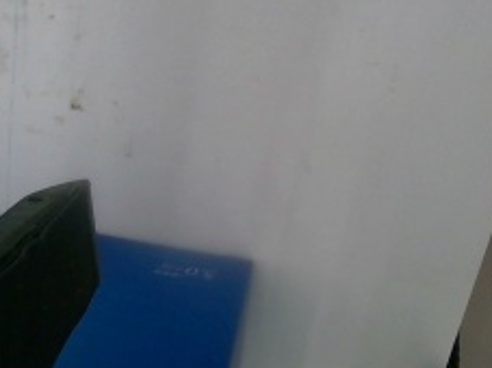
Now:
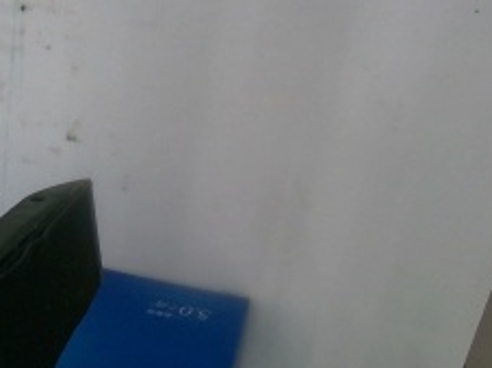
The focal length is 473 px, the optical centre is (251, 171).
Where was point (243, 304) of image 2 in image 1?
[247, 266]
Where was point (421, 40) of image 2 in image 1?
[415, 2]
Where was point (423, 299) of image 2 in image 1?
[421, 257]
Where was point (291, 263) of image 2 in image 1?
[292, 224]
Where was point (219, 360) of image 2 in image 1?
[226, 313]
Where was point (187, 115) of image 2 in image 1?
[188, 81]
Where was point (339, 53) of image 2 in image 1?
[335, 16]
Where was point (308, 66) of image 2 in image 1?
[306, 29]
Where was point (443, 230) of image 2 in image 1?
[438, 189]
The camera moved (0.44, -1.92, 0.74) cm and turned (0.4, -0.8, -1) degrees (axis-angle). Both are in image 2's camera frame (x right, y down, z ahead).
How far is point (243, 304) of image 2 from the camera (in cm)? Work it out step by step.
Match in image 1: (247, 266)
Lens distortion: small
Corrected for the turn = (247, 266) rotated by (-0.4, 0.8, 1) degrees = (252, 269)
Shift in y = 269 - 304 = -35 px
Pixels from centre = 269 - 171 = 98 px
Depth = (focal length * move down - pixels from centre * move ahead) / shift = (473 * (-1.92) - 98 * 0.74) / (-35) = (-908.16 - 72.52) / (-35) = -980.68 / (-35) = 28.0 cm
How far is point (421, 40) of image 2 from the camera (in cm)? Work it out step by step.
Match in image 1: (415, 2)
Lens distortion: small
Corrected for the turn = (415, 2) rotated by (-0.4, 0.8, 1) degrees = (425, 8)
Shift in y = 8 - 40 = -32 px
Pixels from centre = 8 - 171 = -163 px
Depth = (focal length * move down - pixels from centre * move ahead) / shift = (473 * (-1.92) - (-163) * 0.74) / (-32) = (-908.16 - (-120.62)) / (-32) = -787.54 / (-32) = 24.6 cm
